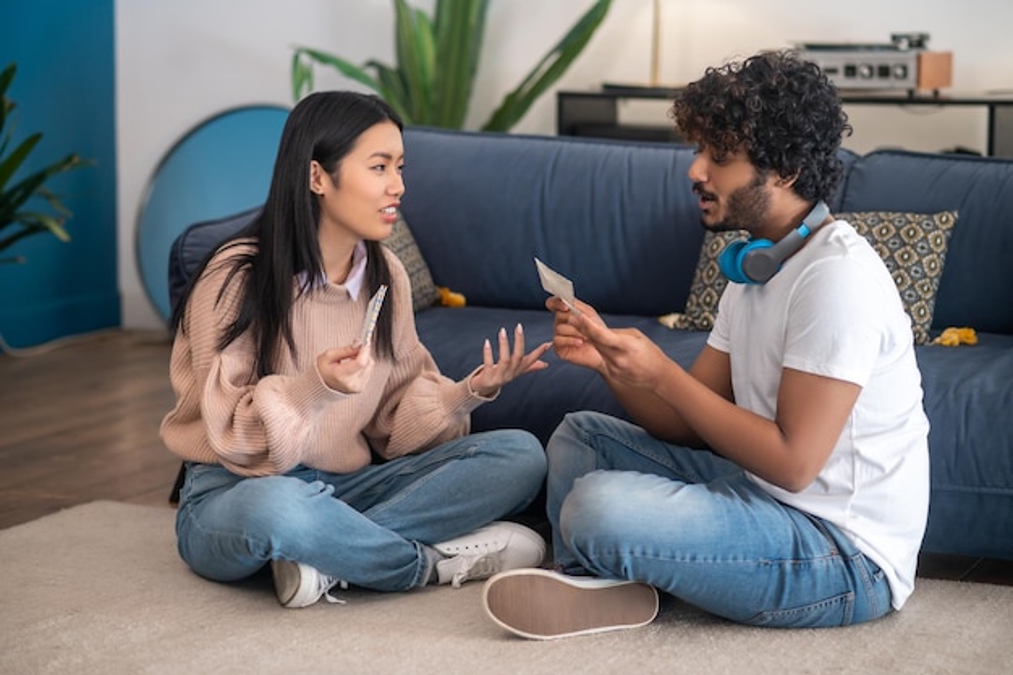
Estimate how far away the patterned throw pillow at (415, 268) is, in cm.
363.9
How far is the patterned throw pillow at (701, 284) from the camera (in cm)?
338.1
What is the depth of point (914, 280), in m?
3.266
